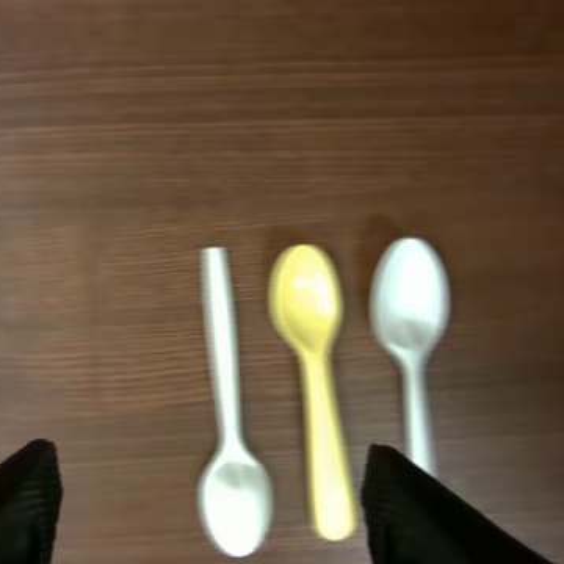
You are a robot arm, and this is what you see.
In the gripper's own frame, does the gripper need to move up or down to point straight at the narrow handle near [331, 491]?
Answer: down
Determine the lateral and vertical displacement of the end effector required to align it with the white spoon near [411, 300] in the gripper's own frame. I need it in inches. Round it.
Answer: right 4 in and down 2 in
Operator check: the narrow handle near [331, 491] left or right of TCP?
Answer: right
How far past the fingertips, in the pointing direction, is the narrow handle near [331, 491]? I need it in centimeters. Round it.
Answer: 13 cm
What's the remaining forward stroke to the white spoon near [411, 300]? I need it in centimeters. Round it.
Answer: 16 cm
